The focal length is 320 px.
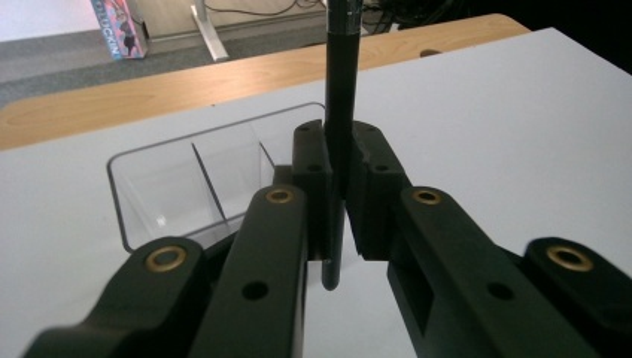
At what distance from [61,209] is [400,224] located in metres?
0.281

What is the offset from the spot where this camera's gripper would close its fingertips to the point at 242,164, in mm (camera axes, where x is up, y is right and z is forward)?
(5, -56, 115)

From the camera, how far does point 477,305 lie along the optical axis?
2.03 inches

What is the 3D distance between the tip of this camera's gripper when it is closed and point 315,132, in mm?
13

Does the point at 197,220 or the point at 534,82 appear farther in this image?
the point at 534,82

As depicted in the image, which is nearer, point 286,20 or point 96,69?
point 96,69

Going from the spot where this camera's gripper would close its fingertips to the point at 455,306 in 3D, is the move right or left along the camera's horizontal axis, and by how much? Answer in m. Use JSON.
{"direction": "right", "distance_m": 0.019}

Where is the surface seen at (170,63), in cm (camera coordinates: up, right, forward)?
(50.1, -62.9, 139.1)

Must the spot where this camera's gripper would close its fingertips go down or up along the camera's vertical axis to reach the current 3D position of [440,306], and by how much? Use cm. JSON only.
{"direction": "down", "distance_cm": 2.9}

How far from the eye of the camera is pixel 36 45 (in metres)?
1.339

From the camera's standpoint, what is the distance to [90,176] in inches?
10.79

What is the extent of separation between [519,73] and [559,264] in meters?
0.490

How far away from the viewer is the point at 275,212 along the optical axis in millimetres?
75

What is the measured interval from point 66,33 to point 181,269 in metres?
1.832

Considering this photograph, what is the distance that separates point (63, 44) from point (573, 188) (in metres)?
1.798

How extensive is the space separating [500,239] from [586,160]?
178mm

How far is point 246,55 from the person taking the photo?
145.6cm

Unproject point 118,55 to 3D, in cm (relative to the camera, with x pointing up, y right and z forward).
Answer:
(51.7, -82.8, 134.5)

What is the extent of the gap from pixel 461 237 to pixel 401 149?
0.915 ft

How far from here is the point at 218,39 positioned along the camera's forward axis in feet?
4.756

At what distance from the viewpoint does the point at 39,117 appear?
336mm

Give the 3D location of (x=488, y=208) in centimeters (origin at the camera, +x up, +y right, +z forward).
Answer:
(-2.7, 16.2, 30.4)

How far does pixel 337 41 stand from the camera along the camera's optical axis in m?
0.089

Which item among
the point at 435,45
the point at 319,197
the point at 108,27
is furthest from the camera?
the point at 108,27

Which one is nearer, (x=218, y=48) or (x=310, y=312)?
(x=310, y=312)

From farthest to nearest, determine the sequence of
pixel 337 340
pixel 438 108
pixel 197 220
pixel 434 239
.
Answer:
pixel 438 108 → pixel 197 220 → pixel 337 340 → pixel 434 239

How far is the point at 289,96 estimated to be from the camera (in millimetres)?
369
